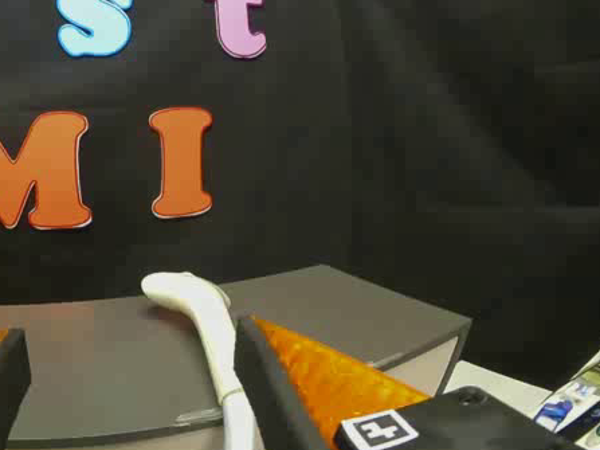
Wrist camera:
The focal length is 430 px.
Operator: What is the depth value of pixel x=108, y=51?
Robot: About 97.4 cm.
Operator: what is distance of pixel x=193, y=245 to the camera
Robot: About 124.5 cm.
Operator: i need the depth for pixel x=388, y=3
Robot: Close to 125.6 cm.
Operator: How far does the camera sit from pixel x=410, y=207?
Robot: 138.5 cm or so.
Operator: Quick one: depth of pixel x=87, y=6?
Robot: Maybe 91.0 cm.
